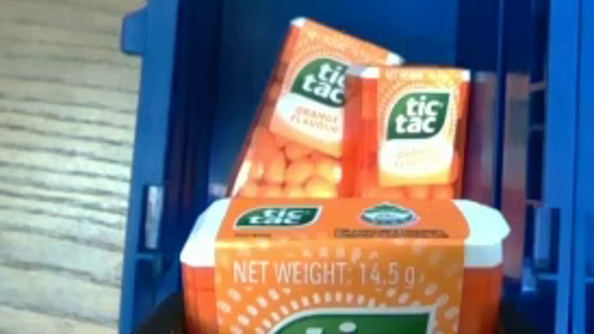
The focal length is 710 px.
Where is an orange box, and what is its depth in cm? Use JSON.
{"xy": [408, 100], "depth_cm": 18.6}
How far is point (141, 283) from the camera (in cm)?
14.3
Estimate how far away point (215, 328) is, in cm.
7.8
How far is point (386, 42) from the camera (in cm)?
23.3
